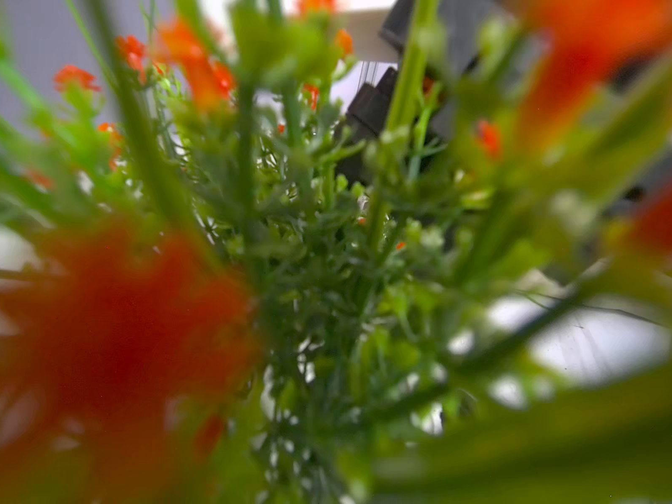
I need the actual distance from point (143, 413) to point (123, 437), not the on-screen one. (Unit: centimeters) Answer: 0.6
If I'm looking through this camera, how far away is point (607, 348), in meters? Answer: 0.368
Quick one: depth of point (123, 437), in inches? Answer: 2.5
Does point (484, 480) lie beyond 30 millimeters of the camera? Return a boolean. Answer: true
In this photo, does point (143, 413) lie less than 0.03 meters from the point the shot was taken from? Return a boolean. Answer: false
